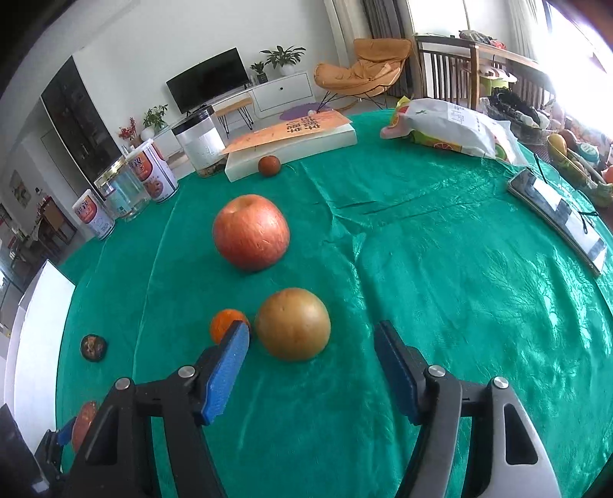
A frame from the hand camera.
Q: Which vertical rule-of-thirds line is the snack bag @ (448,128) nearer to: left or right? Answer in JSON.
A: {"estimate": "right"}
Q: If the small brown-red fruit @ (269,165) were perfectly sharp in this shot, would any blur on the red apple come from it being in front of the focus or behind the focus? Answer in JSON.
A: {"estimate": "in front of the focus"}
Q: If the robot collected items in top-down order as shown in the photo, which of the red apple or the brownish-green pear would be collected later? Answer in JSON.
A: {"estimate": "the brownish-green pear"}
